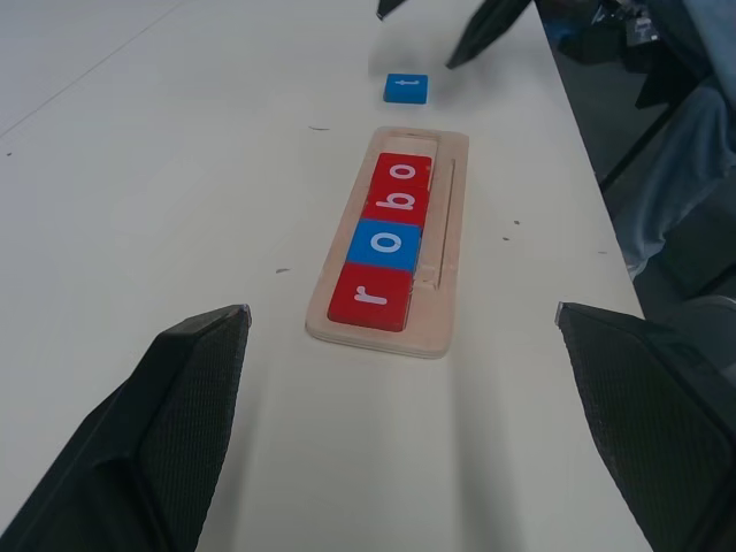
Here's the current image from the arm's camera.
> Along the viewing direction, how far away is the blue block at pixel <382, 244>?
19.4 cm.
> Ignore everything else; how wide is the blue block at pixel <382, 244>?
2.8 cm.
